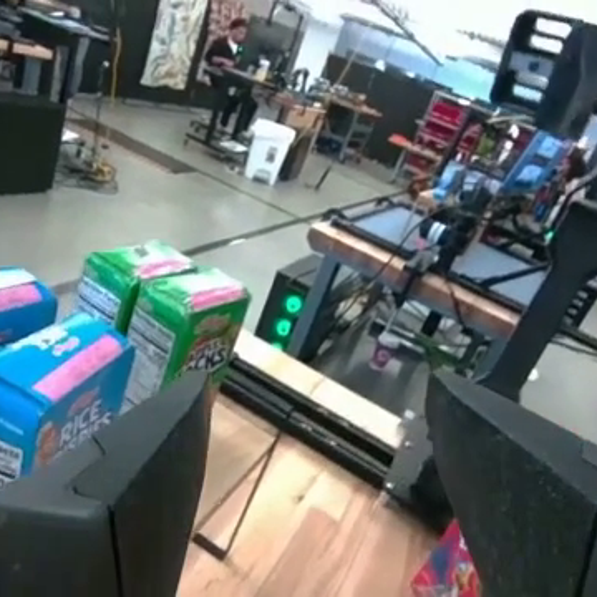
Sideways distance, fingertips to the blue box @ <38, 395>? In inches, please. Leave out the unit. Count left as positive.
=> +4.1
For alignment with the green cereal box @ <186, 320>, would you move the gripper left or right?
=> left
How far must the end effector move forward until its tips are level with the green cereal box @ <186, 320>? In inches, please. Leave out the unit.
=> 8.1
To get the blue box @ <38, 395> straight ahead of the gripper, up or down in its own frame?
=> down
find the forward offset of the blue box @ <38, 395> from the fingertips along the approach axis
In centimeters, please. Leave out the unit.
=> 8.9
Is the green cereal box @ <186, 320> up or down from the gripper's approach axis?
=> down
